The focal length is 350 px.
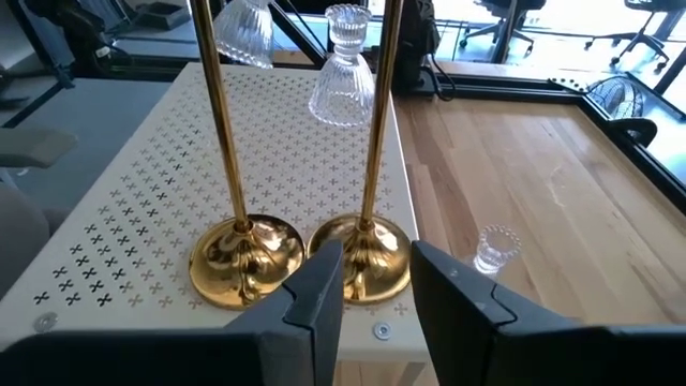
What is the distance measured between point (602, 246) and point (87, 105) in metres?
2.567

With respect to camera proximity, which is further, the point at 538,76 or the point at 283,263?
the point at 538,76

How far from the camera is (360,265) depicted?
0.647ft

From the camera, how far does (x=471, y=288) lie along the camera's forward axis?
7.2 centimetres

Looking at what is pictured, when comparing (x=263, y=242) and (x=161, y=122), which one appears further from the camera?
(x=161, y=122)

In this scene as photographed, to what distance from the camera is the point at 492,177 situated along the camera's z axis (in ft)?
1.750

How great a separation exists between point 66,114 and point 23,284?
2364 mm

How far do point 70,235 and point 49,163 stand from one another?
22.80 inches

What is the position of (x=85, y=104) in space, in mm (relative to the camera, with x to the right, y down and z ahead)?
(-1590, -543, 2074)

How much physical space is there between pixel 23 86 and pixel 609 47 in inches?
193.77

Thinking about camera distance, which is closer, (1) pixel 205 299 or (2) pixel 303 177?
(1) pixel 205 299

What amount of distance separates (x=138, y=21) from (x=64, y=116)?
4.548ft

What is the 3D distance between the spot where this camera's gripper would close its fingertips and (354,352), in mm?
93

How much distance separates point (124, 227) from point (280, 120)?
15.9 cm

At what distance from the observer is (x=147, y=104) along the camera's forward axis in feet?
6.973

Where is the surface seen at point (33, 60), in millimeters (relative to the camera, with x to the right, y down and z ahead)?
(-2199, -934, 2403)

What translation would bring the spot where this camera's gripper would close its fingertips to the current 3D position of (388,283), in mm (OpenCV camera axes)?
(12, 32, 89)

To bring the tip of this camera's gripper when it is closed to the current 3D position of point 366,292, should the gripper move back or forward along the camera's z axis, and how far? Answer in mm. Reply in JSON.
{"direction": "forward", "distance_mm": 84}

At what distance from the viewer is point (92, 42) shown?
24.73 inches

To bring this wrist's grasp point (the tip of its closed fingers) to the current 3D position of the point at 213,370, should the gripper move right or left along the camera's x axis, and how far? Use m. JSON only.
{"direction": "left", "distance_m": 0.024}

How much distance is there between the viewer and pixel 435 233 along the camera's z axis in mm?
446

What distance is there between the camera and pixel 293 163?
28.3 centimetres

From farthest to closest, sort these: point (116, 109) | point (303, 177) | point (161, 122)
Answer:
point (116, 109) → point (161, 122) → point (303, 177)

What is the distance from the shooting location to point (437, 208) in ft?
1.564

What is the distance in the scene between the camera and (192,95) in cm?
34.9

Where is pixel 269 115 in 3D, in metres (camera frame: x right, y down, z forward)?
(-0.076, -0.076, 0.333)

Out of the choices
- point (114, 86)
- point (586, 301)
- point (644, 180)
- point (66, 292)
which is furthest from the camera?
point (114, 86)
